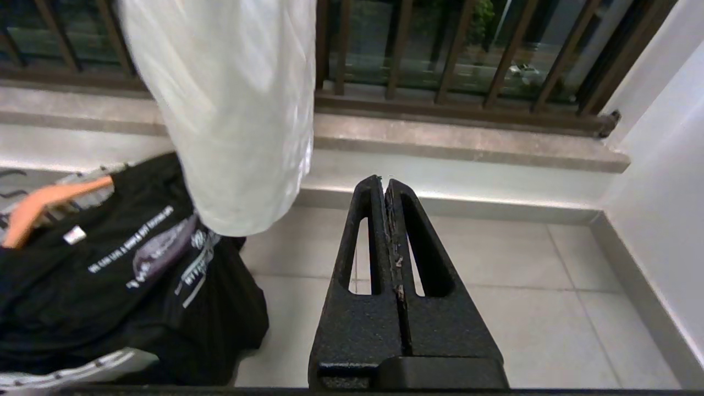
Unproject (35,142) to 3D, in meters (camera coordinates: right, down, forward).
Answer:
(-0.824, -0.152, 0.904)

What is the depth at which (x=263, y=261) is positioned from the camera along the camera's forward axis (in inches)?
36.20

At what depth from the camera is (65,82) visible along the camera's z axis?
838mm

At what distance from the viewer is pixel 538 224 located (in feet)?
3.532

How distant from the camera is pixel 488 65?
0.870m

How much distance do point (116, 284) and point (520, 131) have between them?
0.924 meters

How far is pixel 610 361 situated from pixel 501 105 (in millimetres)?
658

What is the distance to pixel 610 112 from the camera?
2.987 ft

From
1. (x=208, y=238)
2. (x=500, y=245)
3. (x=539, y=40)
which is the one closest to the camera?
(x=208, y=238)

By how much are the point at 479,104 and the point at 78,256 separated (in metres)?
0.894

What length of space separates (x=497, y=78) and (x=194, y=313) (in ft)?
2.652

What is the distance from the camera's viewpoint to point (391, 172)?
3.190 feet

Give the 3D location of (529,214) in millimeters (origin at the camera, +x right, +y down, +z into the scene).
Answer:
(520, 40, 1055)

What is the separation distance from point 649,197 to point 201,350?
1.056 m

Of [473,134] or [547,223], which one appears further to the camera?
[547,223]

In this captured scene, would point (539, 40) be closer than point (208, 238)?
No

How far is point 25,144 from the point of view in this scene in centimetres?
91.0

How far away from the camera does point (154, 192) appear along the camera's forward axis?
59.0 cm

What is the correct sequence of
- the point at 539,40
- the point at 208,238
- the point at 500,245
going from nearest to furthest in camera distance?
the point at 208,238 → the point at 539,40 → the point at 500,245

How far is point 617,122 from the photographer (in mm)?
896

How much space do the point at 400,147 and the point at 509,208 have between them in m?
0.414

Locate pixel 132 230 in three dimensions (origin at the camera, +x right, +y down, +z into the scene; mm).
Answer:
(-351, 47, 555)

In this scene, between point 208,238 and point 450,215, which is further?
point 450,215
